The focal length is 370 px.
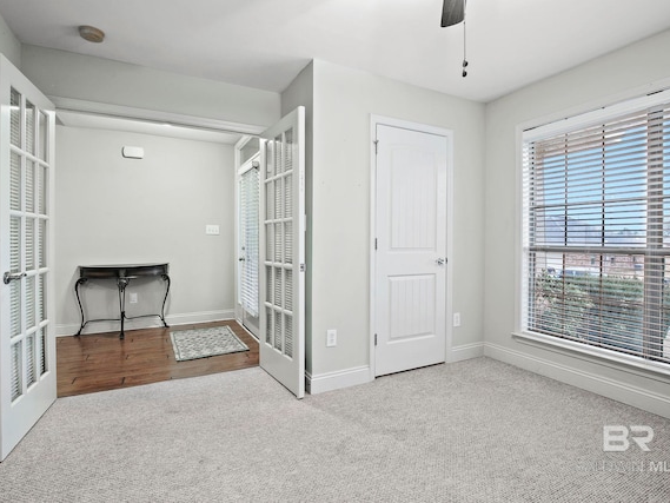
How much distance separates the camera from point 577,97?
276 cm

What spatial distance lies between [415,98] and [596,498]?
290 cm

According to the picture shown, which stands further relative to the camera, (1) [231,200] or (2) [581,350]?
(1) [231,200]

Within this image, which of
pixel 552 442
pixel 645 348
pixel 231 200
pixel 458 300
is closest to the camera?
pixel 552 442

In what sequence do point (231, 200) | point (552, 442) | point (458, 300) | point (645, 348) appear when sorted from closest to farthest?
point (552, 442)
point (645, 348)
point (458, 300)
point (231, 200)

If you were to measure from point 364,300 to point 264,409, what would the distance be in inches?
42.1

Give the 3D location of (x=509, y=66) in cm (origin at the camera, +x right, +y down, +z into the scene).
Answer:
(132, -140, 278)

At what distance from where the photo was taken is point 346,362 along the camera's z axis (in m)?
2.89

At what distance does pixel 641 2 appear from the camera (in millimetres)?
1999

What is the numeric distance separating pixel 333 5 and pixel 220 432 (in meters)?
2.51

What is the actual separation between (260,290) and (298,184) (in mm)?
1105

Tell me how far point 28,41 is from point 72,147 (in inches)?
85.8

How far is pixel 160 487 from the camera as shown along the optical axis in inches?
66.7

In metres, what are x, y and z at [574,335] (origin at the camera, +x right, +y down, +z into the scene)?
(1.88, 0.66, 2.88)

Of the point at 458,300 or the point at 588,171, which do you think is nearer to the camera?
the point at 588,171

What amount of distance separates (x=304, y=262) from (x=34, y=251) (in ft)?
5.34

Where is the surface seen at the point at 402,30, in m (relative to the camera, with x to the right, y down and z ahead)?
(0.42, -1.38, 2.31)

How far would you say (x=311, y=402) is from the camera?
2577 mm

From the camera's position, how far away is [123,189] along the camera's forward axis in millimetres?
4663

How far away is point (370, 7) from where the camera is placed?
209cm

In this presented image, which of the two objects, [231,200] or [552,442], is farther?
[231,200]

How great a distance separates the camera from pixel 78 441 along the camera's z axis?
2098 mm

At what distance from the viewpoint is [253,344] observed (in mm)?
4030
